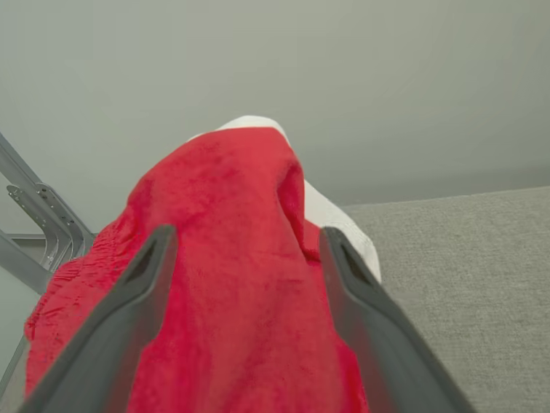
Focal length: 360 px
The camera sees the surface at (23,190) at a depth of 59.8 centimetres.
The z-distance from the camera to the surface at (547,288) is 22.3 centimetres.
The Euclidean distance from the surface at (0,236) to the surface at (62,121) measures 22.6 centimetres.
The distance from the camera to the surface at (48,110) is 52.7 centimetres.
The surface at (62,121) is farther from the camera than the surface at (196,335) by 41.1 centimetres.
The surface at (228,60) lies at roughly 46.6 centimetres from the camera.
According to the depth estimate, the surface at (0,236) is 54.3 centimetres from the camera.
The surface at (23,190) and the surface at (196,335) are 64.2 centimetres apart.
